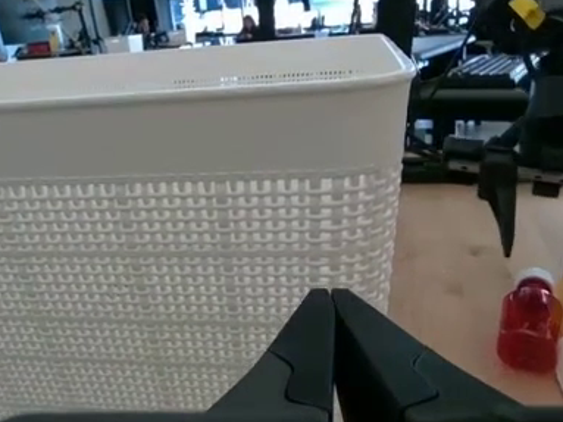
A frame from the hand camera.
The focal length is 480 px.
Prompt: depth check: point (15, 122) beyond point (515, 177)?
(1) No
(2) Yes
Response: 1

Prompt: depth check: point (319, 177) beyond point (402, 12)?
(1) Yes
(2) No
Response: 2

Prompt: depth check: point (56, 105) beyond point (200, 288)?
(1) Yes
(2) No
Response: 2

